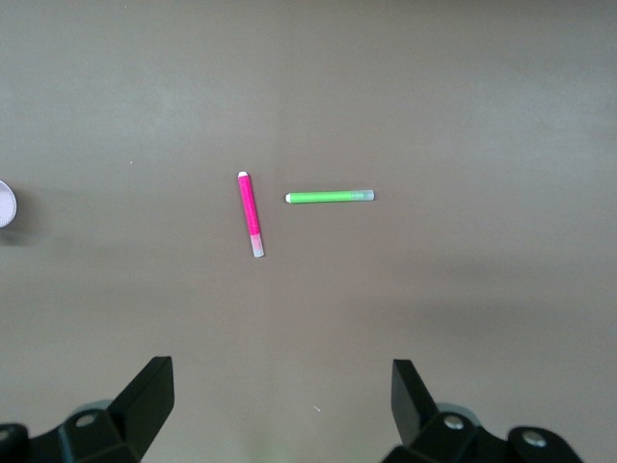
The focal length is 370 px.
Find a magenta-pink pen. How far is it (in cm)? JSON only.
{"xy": [243, 177], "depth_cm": 56.3}
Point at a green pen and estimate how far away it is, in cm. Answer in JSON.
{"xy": [361, 195], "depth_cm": 56.9}
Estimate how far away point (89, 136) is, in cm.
56.8
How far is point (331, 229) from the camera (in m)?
0.583
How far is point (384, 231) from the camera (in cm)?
58.1
